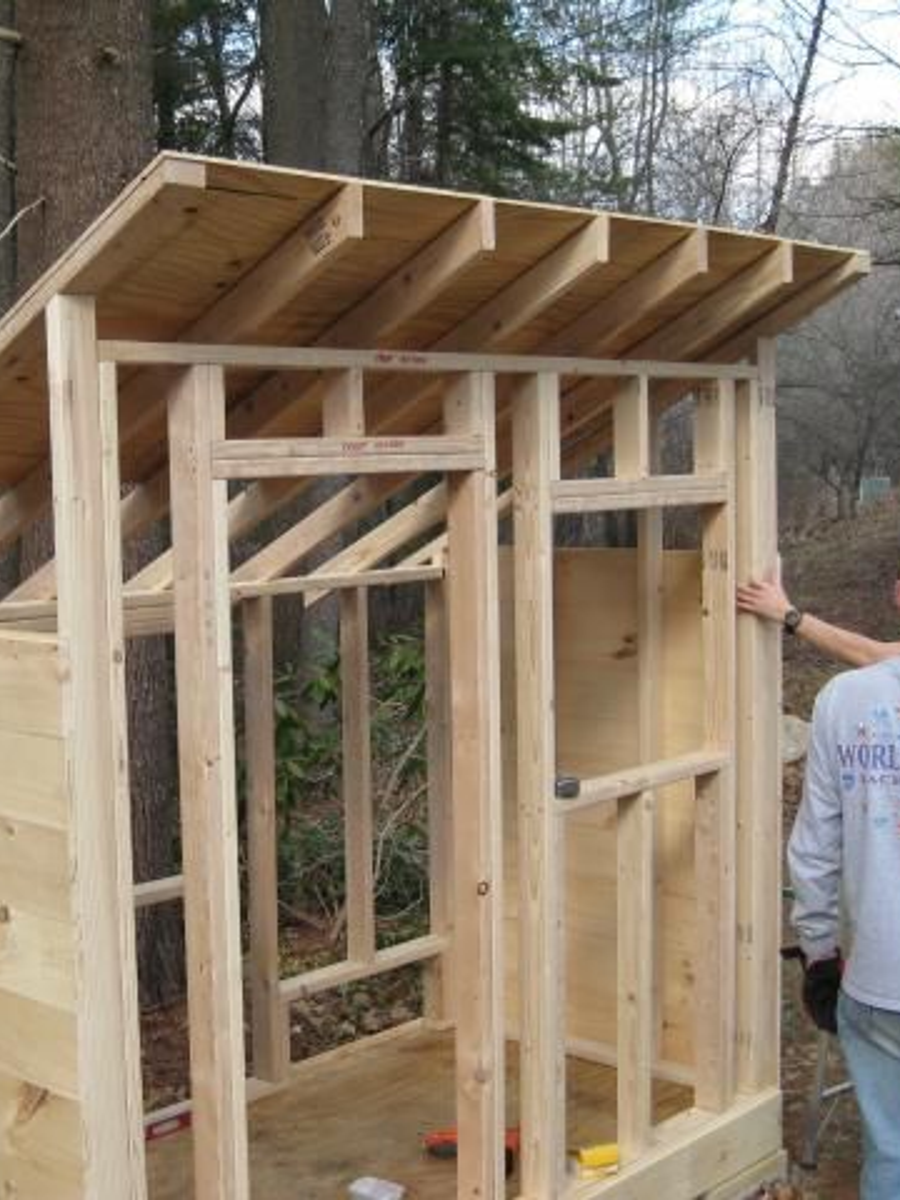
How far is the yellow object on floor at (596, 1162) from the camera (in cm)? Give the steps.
Opposite edges: (573, 1160), (620, 1160)
True span ≈ 12.6 cm
Span in pixels = 620 - 573 = 47 px
Focal length ≈ 1450 px
Distance = focal length · true span / span in pixels = 1450 · 12.6 / 47 = 388.7 cm
